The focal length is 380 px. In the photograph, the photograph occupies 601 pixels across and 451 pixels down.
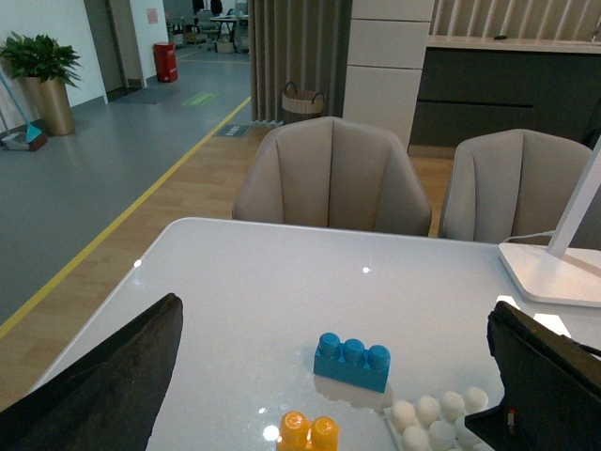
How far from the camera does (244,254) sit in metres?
0.76

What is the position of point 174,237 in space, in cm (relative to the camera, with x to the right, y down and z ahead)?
(-26.9, 1.5, 80.3)

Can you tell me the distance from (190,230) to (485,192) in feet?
2.20

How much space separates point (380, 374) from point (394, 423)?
55 mm

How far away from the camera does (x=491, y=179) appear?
838mm

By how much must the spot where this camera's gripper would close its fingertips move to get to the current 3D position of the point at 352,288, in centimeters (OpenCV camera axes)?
(8.6, 8.3, 56.7)

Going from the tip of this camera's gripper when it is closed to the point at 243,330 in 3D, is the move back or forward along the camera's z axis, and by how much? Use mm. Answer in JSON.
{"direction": "forward", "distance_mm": 468}

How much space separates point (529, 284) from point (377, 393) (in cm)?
37.4

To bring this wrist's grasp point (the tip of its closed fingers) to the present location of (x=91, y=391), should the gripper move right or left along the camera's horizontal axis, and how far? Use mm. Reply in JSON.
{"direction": "left", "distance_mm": 45}

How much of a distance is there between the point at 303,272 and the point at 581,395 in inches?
25.39

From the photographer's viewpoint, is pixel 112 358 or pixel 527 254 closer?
pixel 112 358

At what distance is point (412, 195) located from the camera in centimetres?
84.6

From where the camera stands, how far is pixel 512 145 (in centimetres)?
83.4

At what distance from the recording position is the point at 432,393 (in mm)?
479

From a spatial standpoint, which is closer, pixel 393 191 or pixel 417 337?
pixel 417 337

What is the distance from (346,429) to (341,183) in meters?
0.56

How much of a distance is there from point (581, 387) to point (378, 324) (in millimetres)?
535

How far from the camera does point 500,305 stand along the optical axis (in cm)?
9.7

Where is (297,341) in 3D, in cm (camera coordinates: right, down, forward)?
(-0.3, 16.3, 55.2)

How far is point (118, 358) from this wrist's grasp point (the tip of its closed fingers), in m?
0.05

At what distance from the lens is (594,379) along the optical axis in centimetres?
7.0

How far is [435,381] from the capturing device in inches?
19.52

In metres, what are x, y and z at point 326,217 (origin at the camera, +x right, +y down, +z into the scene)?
(0.066, -0.032, 0.923)

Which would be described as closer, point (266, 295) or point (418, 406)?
point (418, 406)

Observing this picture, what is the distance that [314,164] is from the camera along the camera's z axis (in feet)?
2.85

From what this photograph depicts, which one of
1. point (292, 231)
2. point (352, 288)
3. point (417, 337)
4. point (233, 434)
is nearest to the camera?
point (233, 434)

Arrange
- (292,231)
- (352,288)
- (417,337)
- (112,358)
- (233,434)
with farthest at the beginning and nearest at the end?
(292,231) → (352,288) → (417,337) → (233,434) → (112,358)
